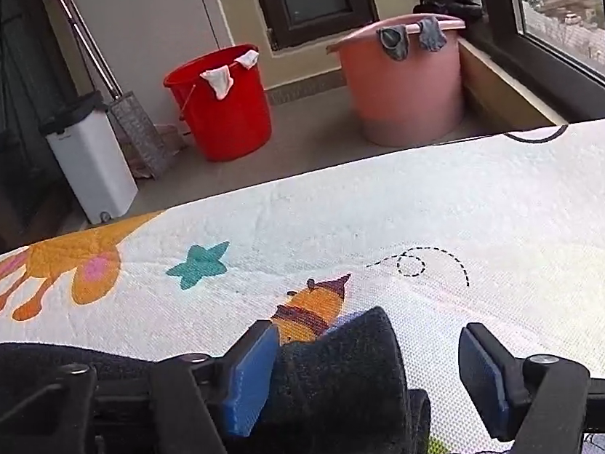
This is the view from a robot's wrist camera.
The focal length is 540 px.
Find the red bucket at (x=230, y=127) in the image. Is the white bin at (x=80, y=137) to the right or left of it? -> left
Does the red bucket at (x=230, y=127) have a width below 26 inches? -> yes
